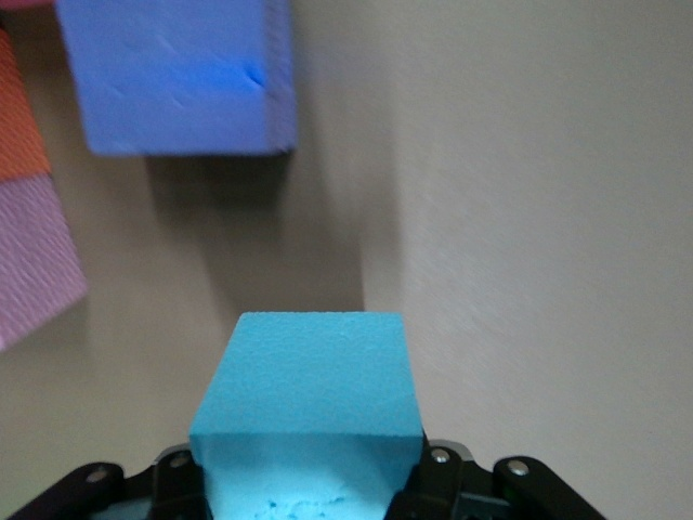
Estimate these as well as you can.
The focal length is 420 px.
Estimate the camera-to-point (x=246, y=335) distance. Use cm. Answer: 14.4 centimeters.
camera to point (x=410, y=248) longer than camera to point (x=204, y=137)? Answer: Yes.
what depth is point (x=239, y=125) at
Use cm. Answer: 12.8 centimeters.
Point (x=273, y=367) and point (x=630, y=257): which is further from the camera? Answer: Point (x=630, y=257).
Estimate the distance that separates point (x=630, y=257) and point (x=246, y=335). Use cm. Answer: 18.2 centimeters.
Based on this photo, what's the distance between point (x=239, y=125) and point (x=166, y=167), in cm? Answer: 8.1 centimeters.
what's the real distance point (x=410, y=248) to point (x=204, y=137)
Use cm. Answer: 10.7 centimeters.
